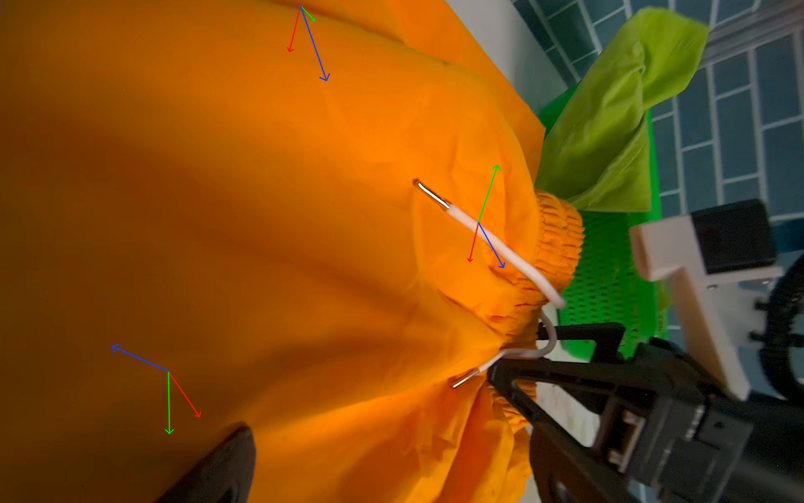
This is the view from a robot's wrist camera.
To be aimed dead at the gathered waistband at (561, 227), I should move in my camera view up.
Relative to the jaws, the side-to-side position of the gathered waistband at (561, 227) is eleven centimetres right.
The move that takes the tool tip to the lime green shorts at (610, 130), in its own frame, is twenty centimetres right, eight centimetres up and twenty-one centimetres forward.
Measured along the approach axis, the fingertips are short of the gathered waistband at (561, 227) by eleven centimetres.
